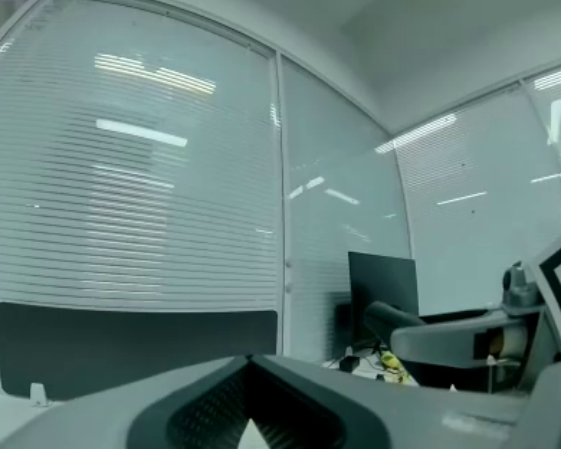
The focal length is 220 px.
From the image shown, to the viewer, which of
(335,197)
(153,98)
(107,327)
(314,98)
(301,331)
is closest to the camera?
(107,327)

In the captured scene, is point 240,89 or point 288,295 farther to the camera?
point 240,89

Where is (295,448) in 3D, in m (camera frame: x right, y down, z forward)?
(0.010, 0.089, 0.062)

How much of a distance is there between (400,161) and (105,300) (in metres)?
2.125

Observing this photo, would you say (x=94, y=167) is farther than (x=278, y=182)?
No

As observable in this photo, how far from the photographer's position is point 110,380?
34.2 cm

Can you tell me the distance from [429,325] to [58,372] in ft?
2.258

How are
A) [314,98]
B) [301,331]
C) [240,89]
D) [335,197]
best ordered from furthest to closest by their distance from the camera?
[314,98] → [335,197] → [240,89] → [301,331]

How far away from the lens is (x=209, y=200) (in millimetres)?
666

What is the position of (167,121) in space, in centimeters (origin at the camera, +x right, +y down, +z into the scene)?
(-36.1, -35.4, 63.5)

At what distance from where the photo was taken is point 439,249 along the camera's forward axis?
1.439 m

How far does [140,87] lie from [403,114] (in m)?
2.008

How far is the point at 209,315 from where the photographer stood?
54.4 cm

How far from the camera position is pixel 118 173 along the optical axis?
0.506m

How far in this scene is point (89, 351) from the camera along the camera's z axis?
0.334 m

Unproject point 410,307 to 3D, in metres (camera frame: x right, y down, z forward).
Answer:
(0.694, 0.410, 1.033)

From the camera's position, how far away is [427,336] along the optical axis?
0.141m

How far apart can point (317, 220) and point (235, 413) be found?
91.6 centimetres

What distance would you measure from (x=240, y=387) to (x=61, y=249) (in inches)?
23.35

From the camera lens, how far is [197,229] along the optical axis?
619 mm

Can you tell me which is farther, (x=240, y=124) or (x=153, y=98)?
(x=240, y=124)

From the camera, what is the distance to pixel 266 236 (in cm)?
77.5

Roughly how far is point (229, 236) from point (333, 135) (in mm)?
906
